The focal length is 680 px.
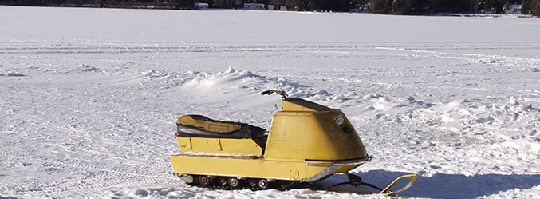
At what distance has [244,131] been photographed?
6.37 meters

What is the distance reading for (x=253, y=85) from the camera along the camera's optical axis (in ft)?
44.5

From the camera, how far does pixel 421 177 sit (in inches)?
272

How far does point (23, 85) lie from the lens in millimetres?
13831

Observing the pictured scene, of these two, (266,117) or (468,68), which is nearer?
(266,117)

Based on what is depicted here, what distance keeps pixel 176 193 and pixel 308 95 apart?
21.9ft

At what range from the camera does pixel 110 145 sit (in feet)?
28.2

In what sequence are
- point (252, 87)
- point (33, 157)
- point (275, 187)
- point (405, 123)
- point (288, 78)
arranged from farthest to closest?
point (288, 78) > point (252, 87) > point (405, 123) > point (33, 157) > point (275, 187)

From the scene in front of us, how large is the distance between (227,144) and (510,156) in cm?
350

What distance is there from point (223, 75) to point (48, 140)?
5784 mm

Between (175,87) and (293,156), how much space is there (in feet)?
26.4

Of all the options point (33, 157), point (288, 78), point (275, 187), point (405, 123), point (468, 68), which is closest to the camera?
point (275, 187)

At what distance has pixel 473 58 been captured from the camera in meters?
23.1

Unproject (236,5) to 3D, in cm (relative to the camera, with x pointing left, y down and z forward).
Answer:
(382, -1073, 7712)

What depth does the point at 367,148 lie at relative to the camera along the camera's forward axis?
28.2ft

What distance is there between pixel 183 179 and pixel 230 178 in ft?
1.73

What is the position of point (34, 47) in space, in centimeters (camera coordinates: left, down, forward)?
(780, -172, 2244)

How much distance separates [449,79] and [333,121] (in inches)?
459

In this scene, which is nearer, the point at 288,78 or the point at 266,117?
the point at 266,117

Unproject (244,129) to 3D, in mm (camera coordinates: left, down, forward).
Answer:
(240, 286, 6375)

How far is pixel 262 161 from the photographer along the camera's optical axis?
20.3 feet

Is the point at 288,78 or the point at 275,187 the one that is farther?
the point at 288,78

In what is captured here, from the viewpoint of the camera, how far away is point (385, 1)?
7292 centimetres
